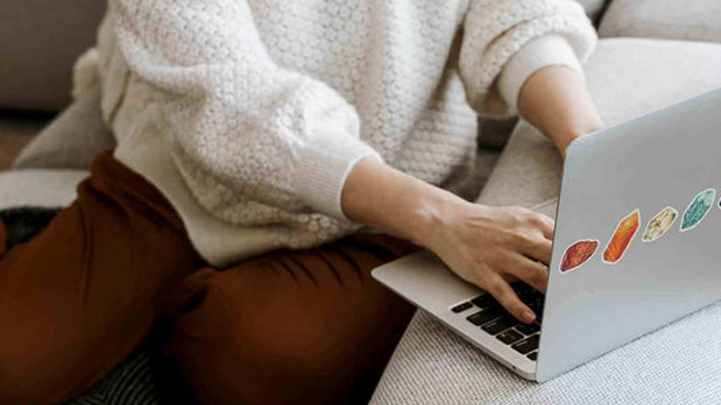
| larger camera distance the sweater ribbed cuff at (329, 171) or the silver laptop at (663, 217) | sweater ribbed cuff |
| farther from viewpoint the sticker row on laptop at (702, 207) vs the knit sweater sleeve at (216, 68) | knit sweater sleeve |
| estimated 3D distance, the laptop keyboard at (504, 319) to the silver laptop at (663, 217) (metres) | 0.2 |
